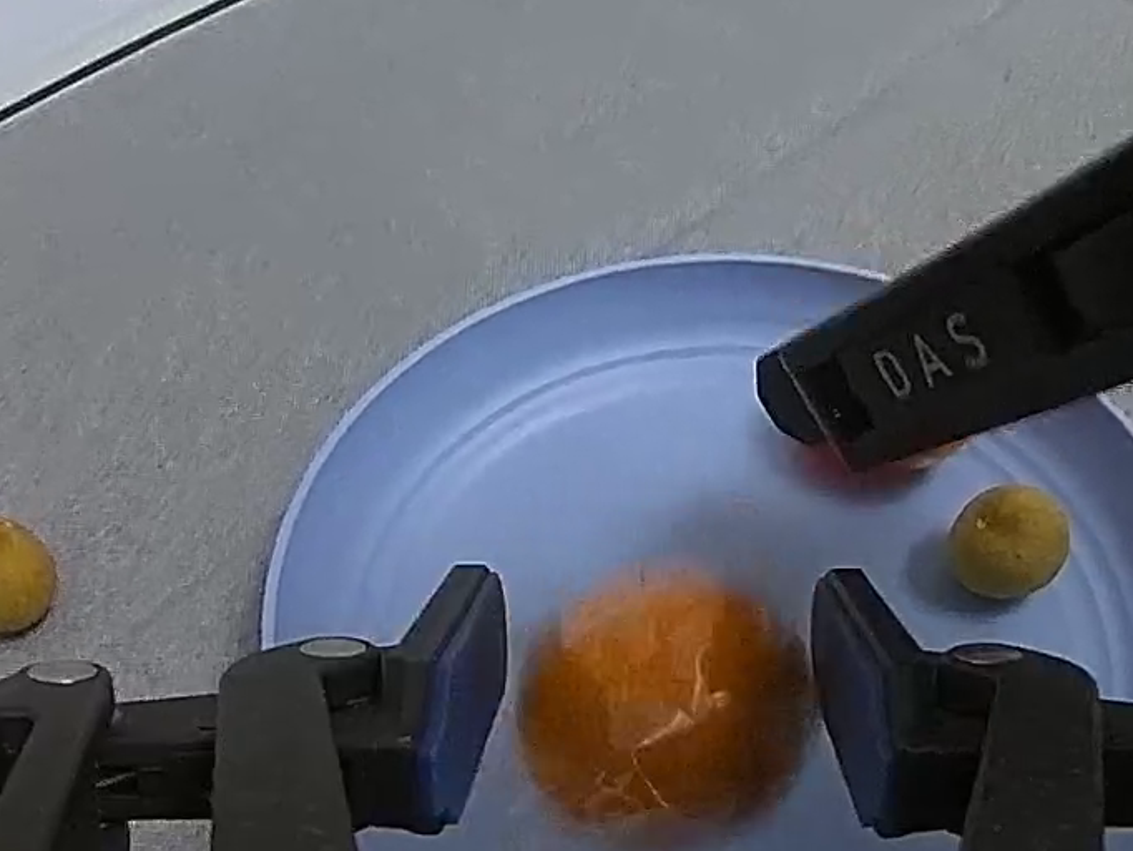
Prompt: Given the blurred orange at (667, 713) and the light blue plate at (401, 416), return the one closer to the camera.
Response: the blurred orange

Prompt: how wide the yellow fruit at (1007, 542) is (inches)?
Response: approximately 1.2 in

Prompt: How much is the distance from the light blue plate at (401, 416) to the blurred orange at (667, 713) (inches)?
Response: approximately 6.5 in

